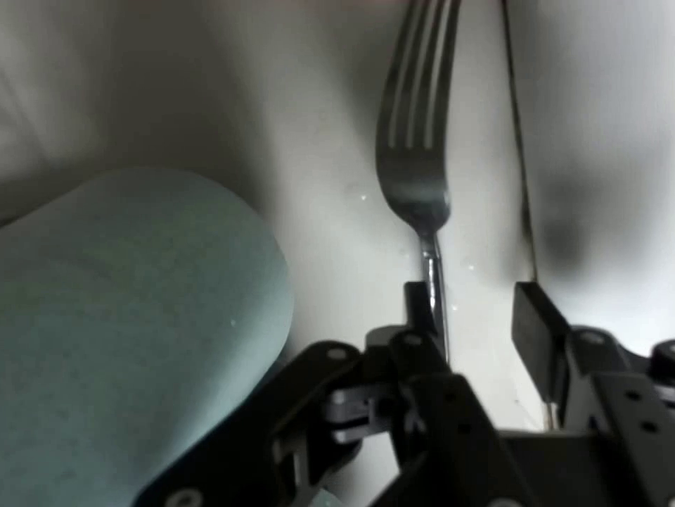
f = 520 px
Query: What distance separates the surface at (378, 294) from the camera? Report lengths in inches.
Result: Around 7.8 inches.
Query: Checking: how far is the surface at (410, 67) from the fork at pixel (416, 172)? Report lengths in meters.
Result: I'd say 0.033 meters.
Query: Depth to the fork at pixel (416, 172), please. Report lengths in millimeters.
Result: That's 165 millimeters.
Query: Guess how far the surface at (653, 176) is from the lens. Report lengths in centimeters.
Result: 13.8 centimeters from the camera.
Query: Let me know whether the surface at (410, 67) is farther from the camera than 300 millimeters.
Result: No.
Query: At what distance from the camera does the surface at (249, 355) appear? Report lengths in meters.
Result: It's 0.147 meters away.
